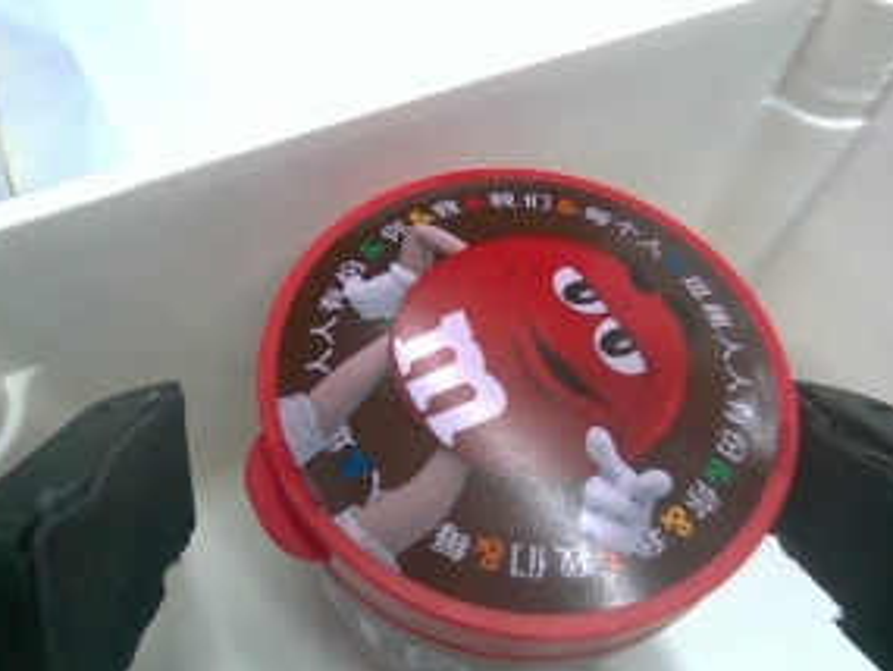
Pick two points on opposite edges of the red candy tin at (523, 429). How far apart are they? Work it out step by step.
Physical span ≈ 6.3 cm
Edges: (350, 213), (673, 617)
Apparent span = sqrt((673 - 350)^2 + (617 - 213)^2) = 517 px
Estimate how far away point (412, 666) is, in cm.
10.1
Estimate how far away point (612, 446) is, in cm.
7.4
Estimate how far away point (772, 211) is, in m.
0.158
